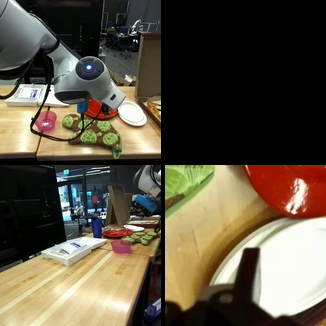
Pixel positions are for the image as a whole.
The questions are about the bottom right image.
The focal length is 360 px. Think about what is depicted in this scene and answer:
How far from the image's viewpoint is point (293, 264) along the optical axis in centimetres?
41.9

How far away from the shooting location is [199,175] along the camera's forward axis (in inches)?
9.91

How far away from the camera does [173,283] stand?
0.345m

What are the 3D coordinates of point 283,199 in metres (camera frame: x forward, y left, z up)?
(0.323, -0.034, 0.042)

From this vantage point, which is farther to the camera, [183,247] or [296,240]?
[296,240]

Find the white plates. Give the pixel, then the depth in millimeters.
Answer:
(308, 260), 430 millimeters

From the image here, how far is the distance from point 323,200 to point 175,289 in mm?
168

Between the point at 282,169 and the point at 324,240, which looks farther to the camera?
the point at 324,240

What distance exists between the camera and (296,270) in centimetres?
43.1

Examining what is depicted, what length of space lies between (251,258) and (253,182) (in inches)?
6.18

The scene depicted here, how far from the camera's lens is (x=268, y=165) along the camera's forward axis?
0.295 m

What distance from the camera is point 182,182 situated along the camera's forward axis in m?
0.247

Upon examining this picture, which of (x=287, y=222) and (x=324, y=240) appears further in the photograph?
(x=324, y=240)

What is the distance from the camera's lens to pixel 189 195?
0.851 feet

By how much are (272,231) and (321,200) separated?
0.060 m

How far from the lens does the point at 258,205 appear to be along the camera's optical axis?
34.5 cm

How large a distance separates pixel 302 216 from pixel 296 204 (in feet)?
0.058

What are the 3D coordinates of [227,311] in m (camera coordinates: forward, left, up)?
(0.110, 0.005, -0.019)
